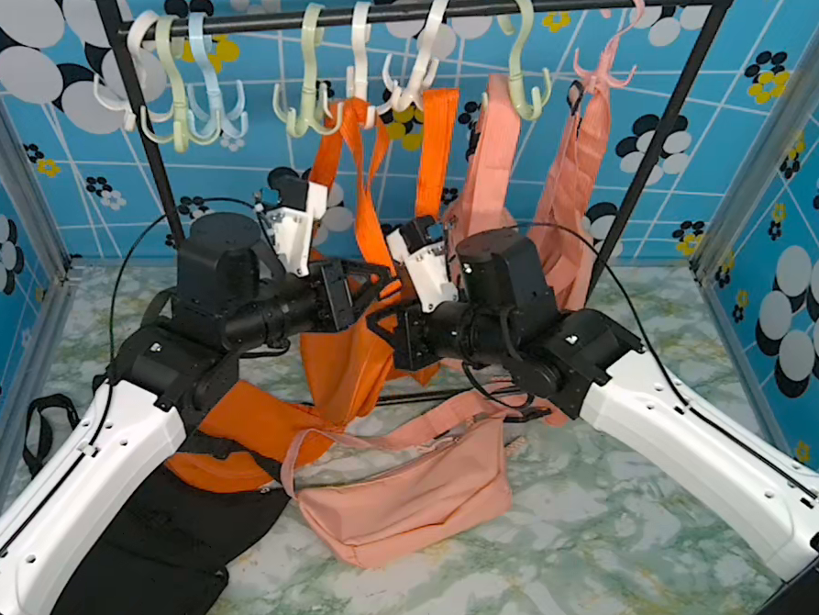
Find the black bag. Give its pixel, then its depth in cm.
(173, 549), 88.0 cm
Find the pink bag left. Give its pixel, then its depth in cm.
(368, 517), 87.6 cm
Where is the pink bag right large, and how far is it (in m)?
(484, 207), 0.785 m
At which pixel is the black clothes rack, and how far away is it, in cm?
(105, 1), 61.8 cm
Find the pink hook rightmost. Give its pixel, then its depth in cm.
(608, 76), 74.8 cm
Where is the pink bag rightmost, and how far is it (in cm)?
(567, 205), 87.2 cm
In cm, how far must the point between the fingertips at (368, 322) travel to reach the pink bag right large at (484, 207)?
19.2
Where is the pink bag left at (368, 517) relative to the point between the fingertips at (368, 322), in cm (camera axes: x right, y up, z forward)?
0.5, -25.2, 11.5
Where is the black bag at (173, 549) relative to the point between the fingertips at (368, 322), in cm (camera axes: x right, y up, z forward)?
-24.8, -29.5, 11.9
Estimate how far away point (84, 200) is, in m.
1.17
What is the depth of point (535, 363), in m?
0.56
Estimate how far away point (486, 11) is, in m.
0.66
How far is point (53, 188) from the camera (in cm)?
114.0
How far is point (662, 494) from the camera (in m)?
0.94
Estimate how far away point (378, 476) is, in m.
0.95
